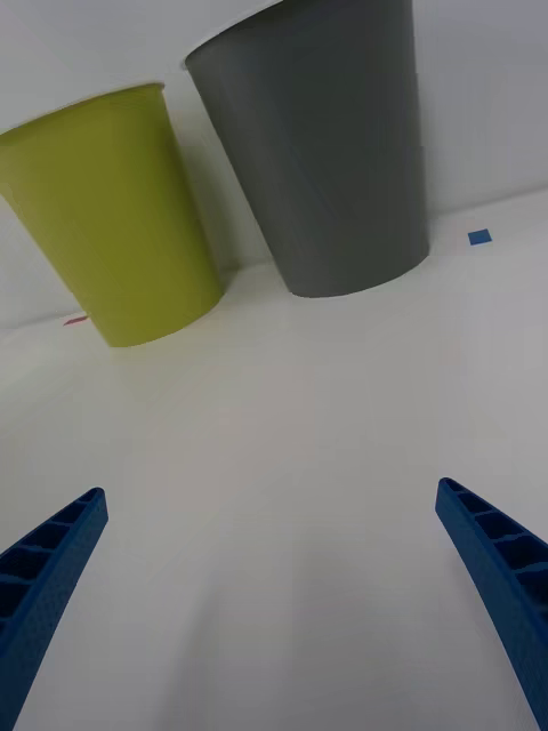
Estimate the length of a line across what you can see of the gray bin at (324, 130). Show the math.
True size ≈ 16.6 cm
Edge pixels: (227, 153), (419, 140)
Size in pixels = √((419 − 227)² + (153 − 140)²) = 192 px
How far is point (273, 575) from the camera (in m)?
0.194
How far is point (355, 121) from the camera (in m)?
0.342
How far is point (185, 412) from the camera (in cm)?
33.5
